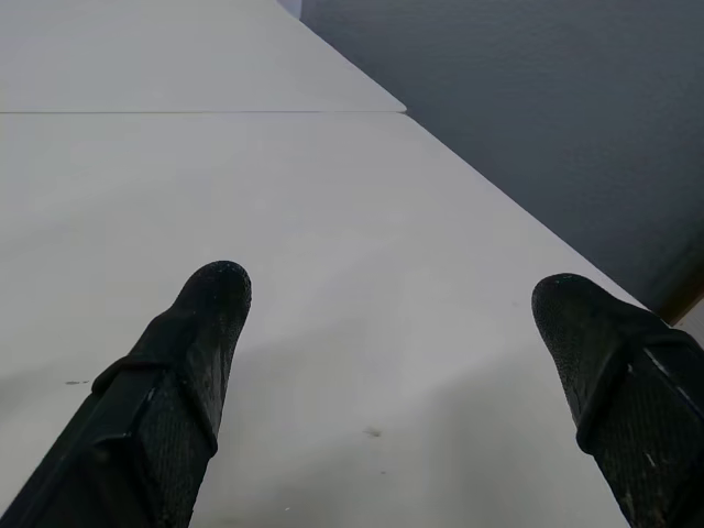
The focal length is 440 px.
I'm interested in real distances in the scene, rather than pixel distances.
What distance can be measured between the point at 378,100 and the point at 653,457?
0.42 meters

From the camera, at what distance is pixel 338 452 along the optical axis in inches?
4.94

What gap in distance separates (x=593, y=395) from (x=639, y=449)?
1.1cm

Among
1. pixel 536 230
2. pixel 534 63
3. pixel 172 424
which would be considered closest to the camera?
pixel 172 424

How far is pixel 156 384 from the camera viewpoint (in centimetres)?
6.1

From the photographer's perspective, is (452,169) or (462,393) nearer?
(462,393)

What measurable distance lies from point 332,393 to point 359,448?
2.0 centimetres

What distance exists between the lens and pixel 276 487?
4.42 inches

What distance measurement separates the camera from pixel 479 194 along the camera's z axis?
0.974 feet

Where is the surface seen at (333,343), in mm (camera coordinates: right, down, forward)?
(-5, 28, 157)

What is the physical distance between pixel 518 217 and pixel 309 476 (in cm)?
22.1

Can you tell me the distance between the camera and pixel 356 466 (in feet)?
0.41

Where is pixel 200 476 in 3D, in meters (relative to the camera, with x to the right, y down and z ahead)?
(-0.025, 0.036, 0.072)

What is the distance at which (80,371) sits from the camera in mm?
131

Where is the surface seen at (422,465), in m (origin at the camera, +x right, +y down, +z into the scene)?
(0.022, 0.059, 0.127)

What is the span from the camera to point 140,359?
0.07 metres

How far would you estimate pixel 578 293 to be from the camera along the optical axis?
89mm

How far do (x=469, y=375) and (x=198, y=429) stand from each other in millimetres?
109

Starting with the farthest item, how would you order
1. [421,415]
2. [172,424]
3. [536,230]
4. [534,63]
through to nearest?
[534,63] > [536,230] > [421,415] > [172,424]

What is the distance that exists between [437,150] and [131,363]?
328 millimetres

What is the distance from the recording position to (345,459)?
125 mm

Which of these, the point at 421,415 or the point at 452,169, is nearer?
the point at 421,415
